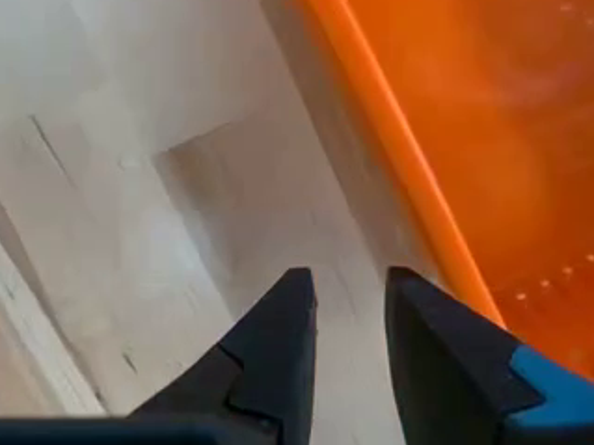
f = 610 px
- the point at <477, 412> z distance from camera: 7 centimeters
- camera-to-point at <263, 69> distance: 16 centimeters
- distance camera to the point at <544, 188>: 18 centimeters
- viewer distance to the point at <295, 202>: 17 centimeters
- camera depth of the point at <308, 105>: 16 centimeters
- estimated depth of the point at <4, 153>: 16 centimeters
- the point at <69, 302> distance from viewpoint: 17 centimeters
